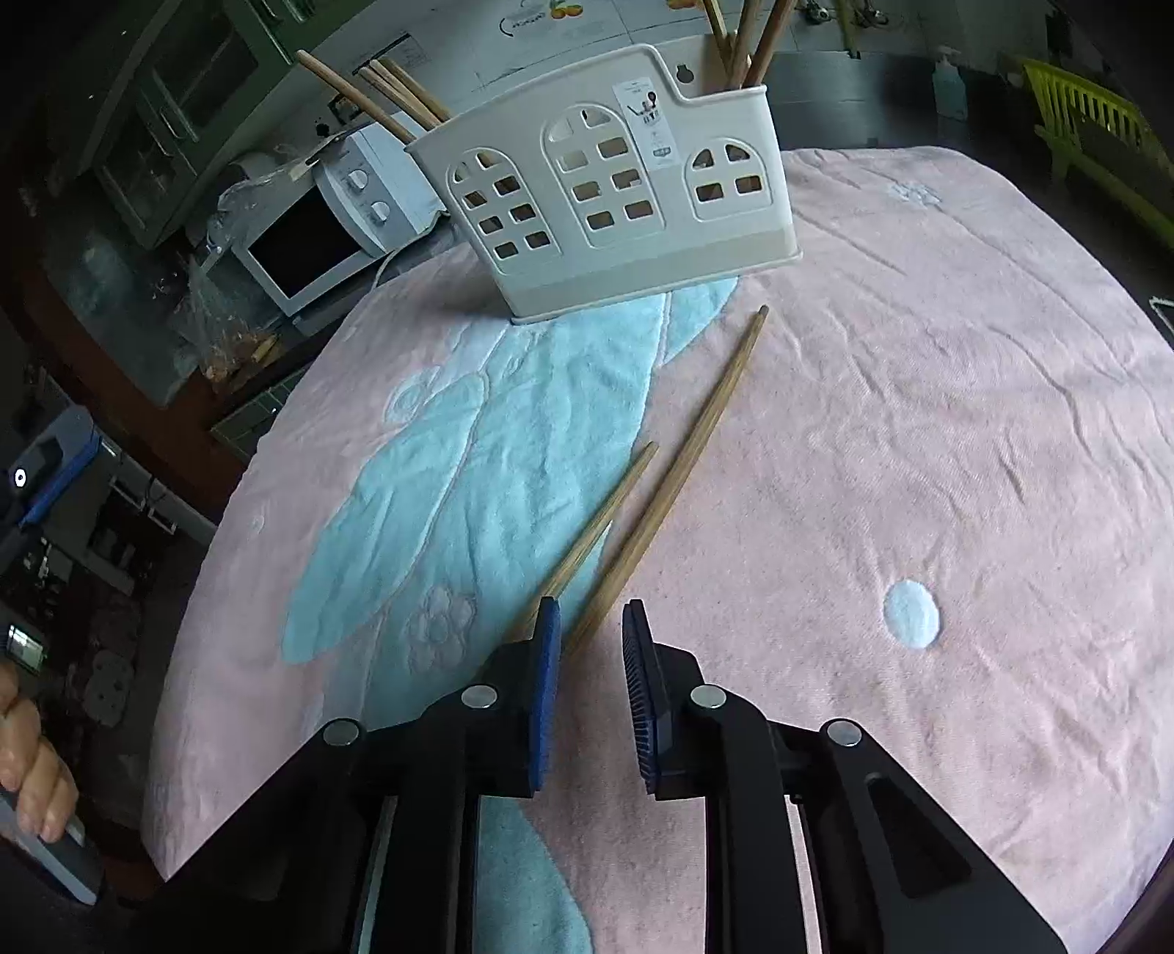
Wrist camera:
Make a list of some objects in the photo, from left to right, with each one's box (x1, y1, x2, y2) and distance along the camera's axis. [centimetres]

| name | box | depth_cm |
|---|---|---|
| white microwave oven | [233, 123, 444, 316] | 57.1 |
| white plastic basket | [407, 37, 800, 321] | 18.7 |
| wooden chopstick | [509, 442, 658, 641] | 15.9 |

